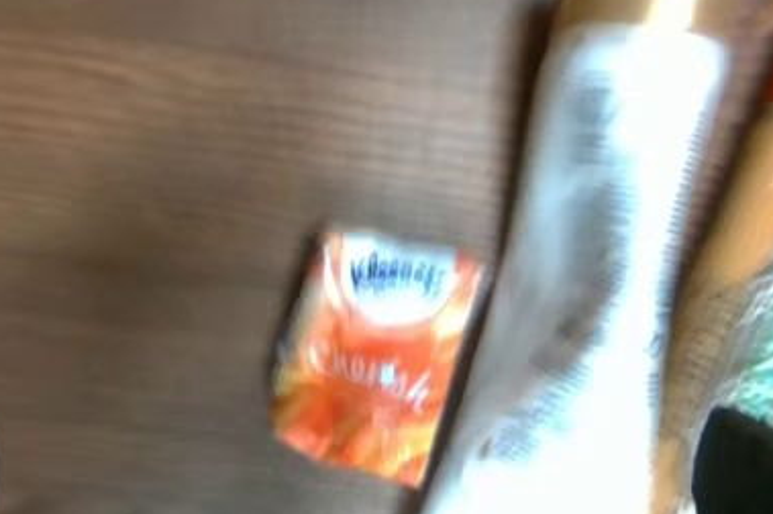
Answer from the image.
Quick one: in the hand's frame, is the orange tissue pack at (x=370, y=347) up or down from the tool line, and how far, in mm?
53 mm down.
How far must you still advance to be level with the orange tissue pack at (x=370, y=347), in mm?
91 mm.
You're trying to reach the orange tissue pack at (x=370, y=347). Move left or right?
Right.
